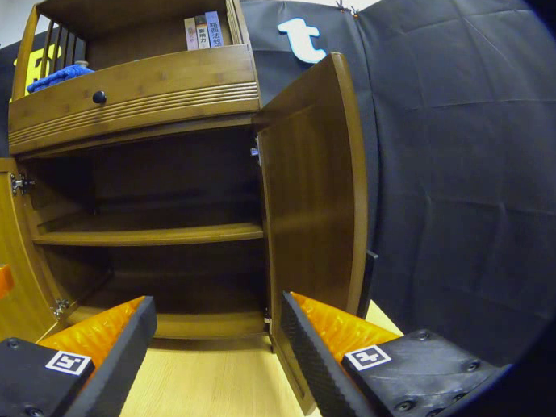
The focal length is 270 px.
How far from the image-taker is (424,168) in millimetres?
910

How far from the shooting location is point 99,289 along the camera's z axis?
26.64 inches

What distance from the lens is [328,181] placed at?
0.671 ft

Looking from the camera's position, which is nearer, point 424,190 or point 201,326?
point 201,326

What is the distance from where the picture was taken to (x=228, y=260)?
881mm

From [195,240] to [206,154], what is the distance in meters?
0.43

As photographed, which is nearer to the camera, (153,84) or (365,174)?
(365,174)

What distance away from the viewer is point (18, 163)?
35.1 cm

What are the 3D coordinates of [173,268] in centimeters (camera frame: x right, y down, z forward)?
(-36.0, 25.2, 85.1)

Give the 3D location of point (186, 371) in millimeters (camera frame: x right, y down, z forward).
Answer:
(-178, 444, 468)

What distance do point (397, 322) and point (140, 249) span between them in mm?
1228

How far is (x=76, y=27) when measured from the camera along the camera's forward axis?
468 millimetres

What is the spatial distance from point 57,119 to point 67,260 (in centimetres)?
45.7

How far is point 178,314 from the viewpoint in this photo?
616 mm

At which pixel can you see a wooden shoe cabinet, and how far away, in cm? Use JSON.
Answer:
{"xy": [135, 96], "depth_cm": 36.2}

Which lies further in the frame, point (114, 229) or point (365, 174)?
point (114, 229)

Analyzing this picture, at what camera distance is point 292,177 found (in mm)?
292

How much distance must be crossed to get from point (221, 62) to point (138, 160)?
52.8 centimetres
